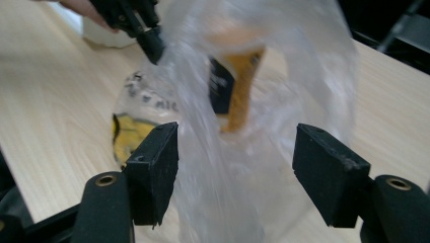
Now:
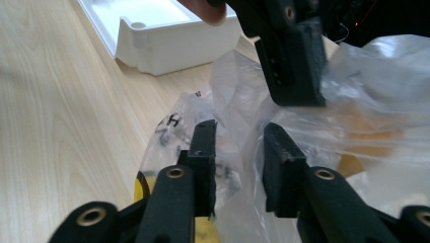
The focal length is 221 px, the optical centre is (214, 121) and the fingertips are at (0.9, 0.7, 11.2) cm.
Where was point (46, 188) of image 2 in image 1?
[48, 133]
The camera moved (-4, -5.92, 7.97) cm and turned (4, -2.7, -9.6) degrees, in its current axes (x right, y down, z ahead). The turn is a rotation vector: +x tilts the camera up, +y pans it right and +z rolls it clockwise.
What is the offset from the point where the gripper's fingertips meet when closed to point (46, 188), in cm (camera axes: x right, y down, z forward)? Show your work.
In image 1: (48, 133)
Lens distortion: small
Without the rotation = (48, 133) rotated by (-4, 2.7, 9.6) degrees = (62, 122)
Parallax in y = 122 − 188 = -66 px
Pixels from centre = 122 − 121 = 1 px
Depth = (focal length × move down − pixels from centre × move ahead) ÷ parallax = (221 × (-5.92) − 1 × 7.97) ÷ (-66) = (-1308.32 − 7.97) ÷ (-66) = -1316.29 ÷ (-66) = 19.9 cm
Right of the camera ≈ -15.3 cm
Down from the camera ≈ 6.2 cm
Offset = (right, down, depth) − fingertips = (-15.3, 6.2, 19.9) − (0.9, 0.7, 11.2) = (-16.2, 5.5, 8.7) cm
Between the fingers? no
